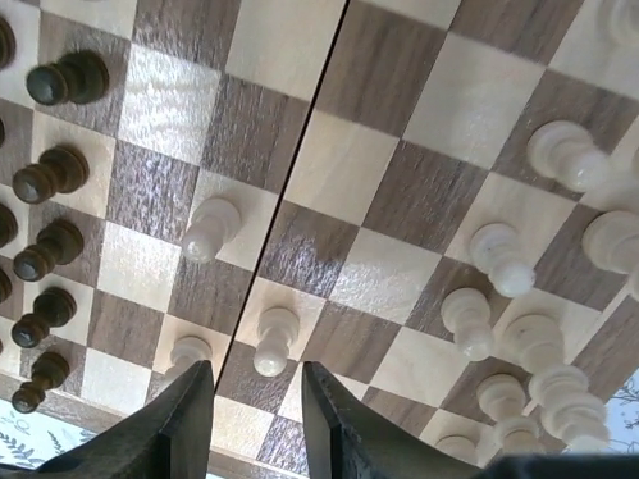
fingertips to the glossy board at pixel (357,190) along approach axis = 2.1 inches
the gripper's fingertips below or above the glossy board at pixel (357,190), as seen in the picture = below
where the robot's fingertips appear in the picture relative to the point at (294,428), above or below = above
